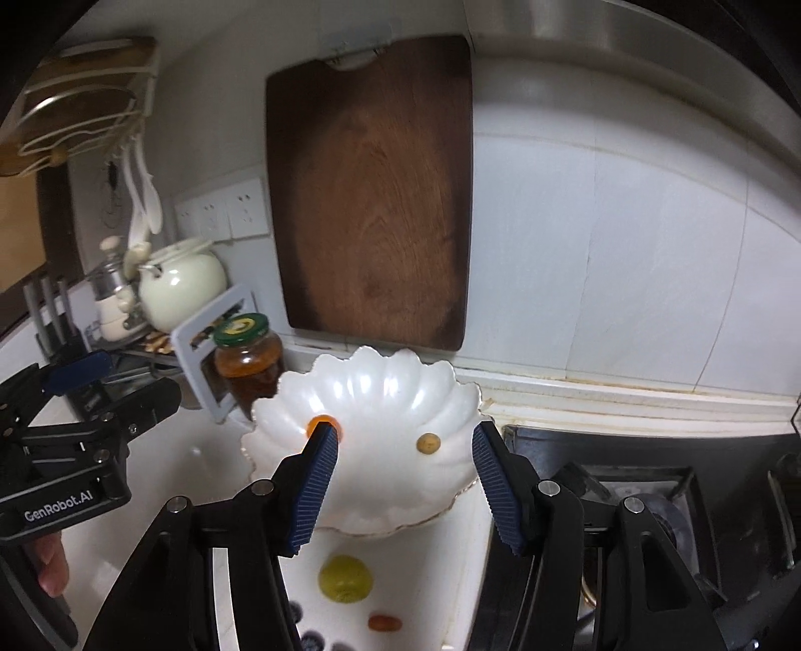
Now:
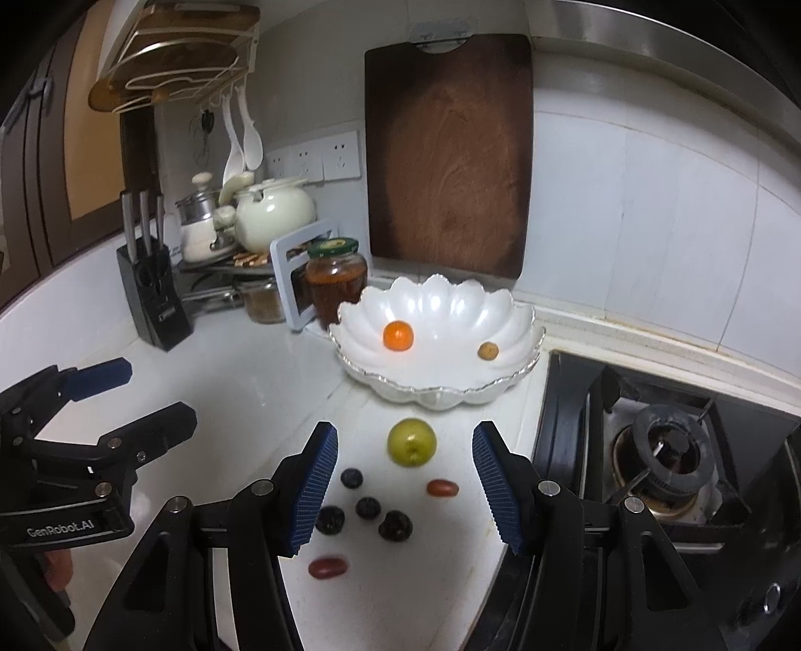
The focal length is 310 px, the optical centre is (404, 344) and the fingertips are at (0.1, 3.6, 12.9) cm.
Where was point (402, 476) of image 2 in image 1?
[341, 610]
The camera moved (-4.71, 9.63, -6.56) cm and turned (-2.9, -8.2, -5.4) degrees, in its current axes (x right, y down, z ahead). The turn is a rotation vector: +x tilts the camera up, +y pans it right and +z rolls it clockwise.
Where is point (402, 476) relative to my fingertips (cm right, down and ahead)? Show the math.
Match in image 1: (341, 610)
Lens distortion: too large to triangulate
Depth by eye: about 28.5 cm
Right of the camera: about -0.3 cm
Down from the camera: about 13.1 cm
Offset = (right, down, depth) - fingertips = (-0.3, 13.1, 28.5) - (0.1, 3.6, 12.9) = (-0.4, 9.5, 15.6) cm
Would the fingertips close on that exact spot? no
